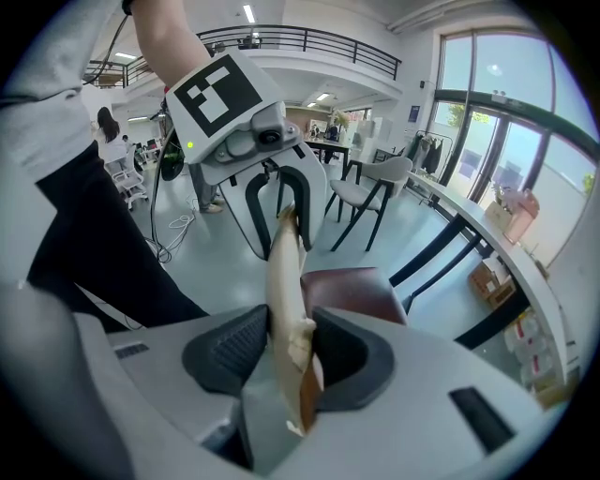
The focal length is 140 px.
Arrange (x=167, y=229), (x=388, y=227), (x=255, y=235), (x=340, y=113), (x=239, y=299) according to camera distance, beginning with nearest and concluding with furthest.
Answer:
(x=255, y=235) → (x=239, y=299) → (x=340, y=113) → (x=167, y=229) → (x=388, y=227)

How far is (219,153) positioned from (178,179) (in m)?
3.135

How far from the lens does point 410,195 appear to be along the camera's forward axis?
9.308 ft

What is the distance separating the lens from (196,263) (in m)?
0.938

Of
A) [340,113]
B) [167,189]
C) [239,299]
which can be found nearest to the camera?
[239,299]

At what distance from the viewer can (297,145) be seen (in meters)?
0.126

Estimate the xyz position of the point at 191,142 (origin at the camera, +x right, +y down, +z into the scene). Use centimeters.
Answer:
(-8.6, -8.0, 8.8)

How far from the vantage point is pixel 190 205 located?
1.496 meters

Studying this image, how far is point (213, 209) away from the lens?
1.432 m

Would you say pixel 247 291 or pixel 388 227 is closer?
pixel 247 291

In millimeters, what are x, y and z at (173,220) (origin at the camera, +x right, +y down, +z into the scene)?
(-1325, -190, 1267)

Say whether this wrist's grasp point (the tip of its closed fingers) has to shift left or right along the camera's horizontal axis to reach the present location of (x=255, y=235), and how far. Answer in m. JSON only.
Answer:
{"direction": "left", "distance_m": 0.033}

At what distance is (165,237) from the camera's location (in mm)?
1075

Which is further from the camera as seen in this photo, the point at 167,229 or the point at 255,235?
the point at 167,229

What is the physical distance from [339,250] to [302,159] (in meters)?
1.138

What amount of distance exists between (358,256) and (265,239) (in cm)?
117.2

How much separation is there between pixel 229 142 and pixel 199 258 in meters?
1.139

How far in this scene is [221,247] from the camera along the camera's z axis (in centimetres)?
108.4

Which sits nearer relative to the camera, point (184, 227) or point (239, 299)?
point (239, 299)

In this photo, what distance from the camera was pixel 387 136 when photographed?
10.990 feet

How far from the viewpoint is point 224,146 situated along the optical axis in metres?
0.108

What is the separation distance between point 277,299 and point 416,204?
360.7cm

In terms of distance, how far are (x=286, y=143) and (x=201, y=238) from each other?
4.290ft

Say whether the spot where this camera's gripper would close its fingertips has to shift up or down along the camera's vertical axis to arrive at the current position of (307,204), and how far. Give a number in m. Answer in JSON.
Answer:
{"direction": "up", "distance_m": 0.087}

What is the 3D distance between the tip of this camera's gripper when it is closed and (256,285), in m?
0.857

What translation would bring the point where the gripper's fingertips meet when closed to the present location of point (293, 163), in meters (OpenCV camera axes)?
(0.006, -0.126, 0.023)

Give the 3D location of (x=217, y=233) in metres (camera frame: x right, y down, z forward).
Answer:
(-0.699, -0.038, 1.195)
